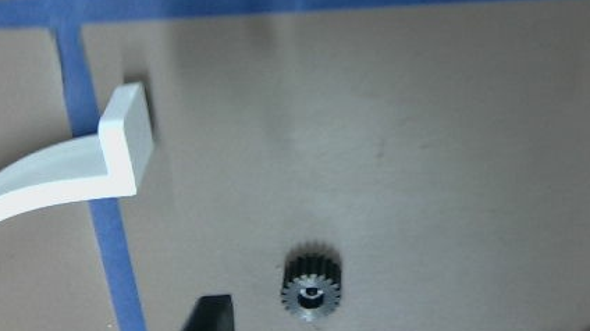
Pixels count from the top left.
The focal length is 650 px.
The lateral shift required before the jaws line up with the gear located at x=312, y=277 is 35 mm to the left.
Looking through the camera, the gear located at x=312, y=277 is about 223 mm away.
